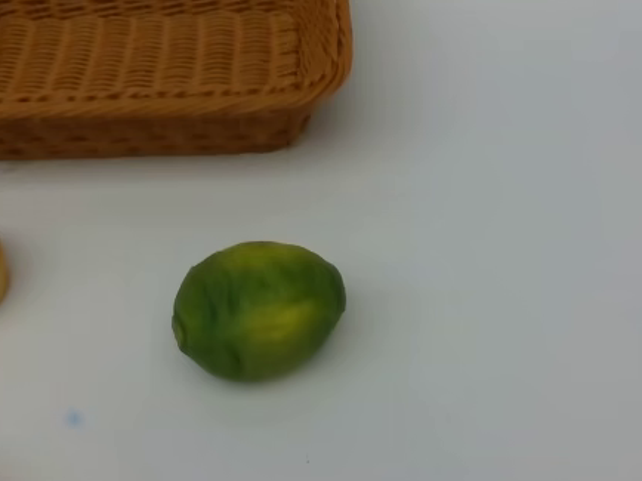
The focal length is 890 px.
Operator: Estimate the green fruit's real width, not how big it looks in the image.
Robot: 0.081 meters
